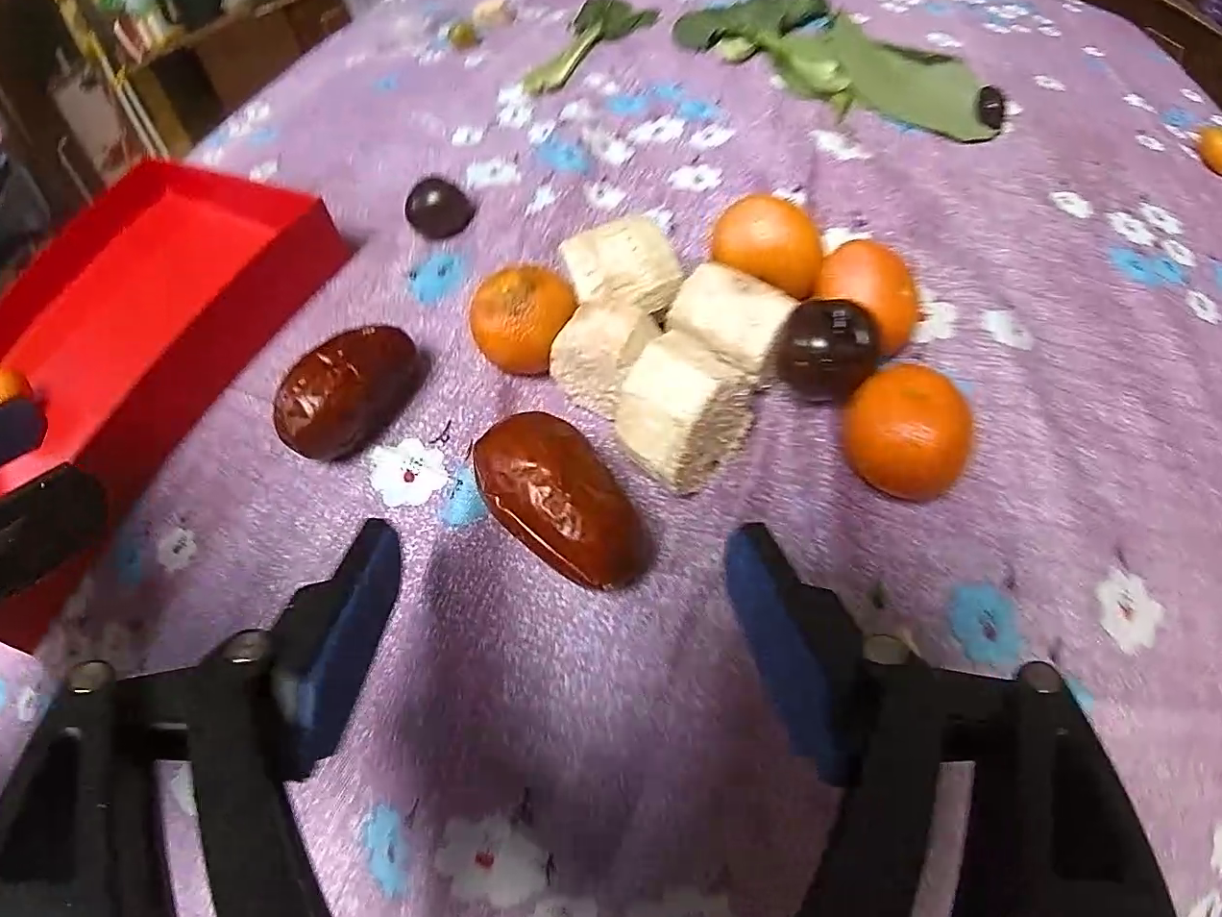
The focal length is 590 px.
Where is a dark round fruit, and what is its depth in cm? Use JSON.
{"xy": [829, 346], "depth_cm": 13.2}
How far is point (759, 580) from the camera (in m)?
0.094
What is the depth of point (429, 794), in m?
0.110
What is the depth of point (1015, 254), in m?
0.173
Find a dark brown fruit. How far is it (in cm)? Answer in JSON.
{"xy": [541, 476], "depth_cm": 13.2}
